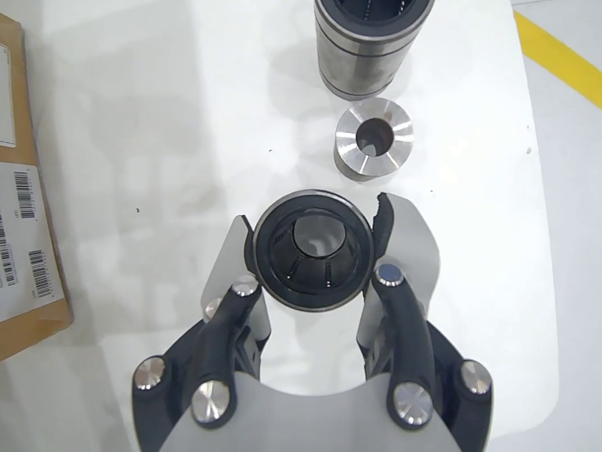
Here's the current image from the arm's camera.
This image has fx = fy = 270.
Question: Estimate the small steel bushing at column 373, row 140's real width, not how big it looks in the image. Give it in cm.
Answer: The small steel bushing at column 373, row 140: about 3.8 cm.

